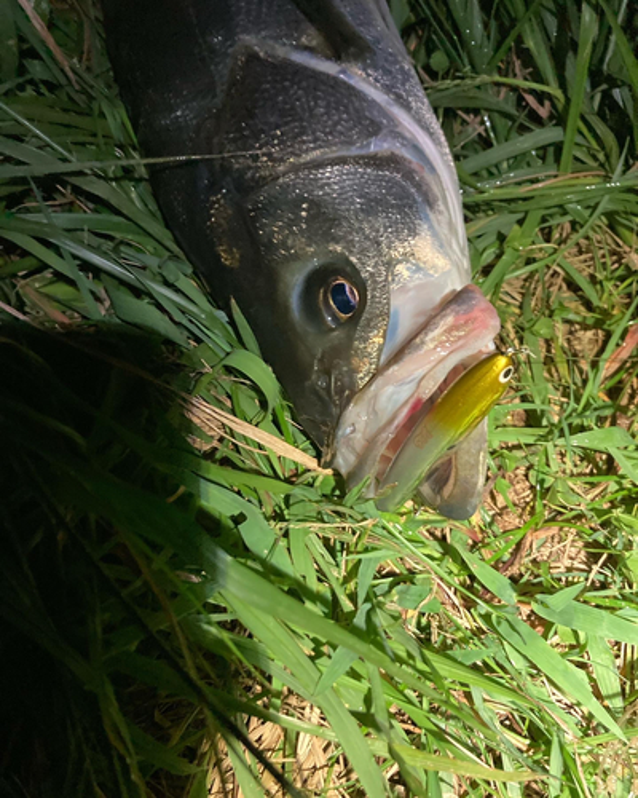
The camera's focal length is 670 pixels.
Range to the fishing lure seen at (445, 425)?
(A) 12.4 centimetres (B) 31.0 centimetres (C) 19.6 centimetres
(B) 31.0 centimetres
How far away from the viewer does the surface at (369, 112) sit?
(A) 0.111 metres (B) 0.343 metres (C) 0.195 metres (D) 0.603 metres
(B) 0.343 metres
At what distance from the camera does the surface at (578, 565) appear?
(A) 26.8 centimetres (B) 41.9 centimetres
(B) 41.9 centimetres
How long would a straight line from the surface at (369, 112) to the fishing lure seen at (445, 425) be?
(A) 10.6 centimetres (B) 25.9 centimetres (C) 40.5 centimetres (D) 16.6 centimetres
(D) 16.6 centimetres
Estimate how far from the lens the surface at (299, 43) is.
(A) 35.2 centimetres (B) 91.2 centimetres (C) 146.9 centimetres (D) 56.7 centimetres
(A) 35.2 centimetres
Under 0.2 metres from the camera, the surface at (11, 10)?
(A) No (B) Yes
(A) No
